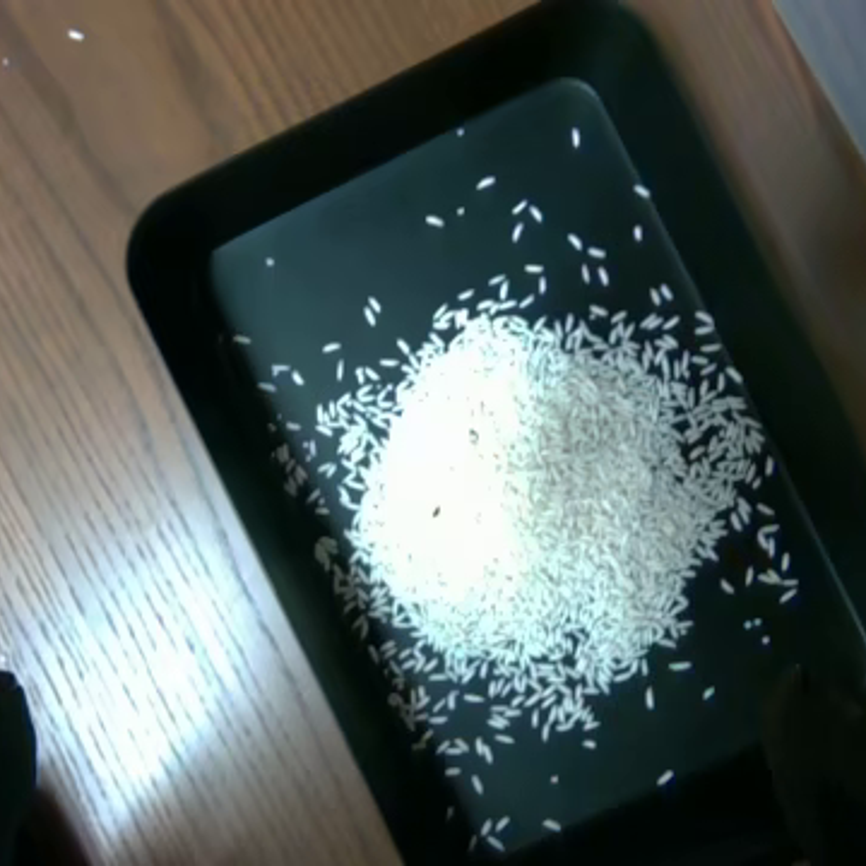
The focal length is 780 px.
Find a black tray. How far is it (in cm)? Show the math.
Position in the image: (287, 236)
Endpoints: (286, 611), (811, 353)
Size in the image = √((811 − 286)² + (611 − 353)²) = 585 px
Actual size ≈ 19.7 cm
Depth = focal length × actual size ÷ size in the image = 780 × 19.7 ÷ 585 = 26.3 cm
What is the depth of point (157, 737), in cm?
29.3
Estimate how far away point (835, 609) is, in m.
0.277
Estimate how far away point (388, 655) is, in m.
0.286
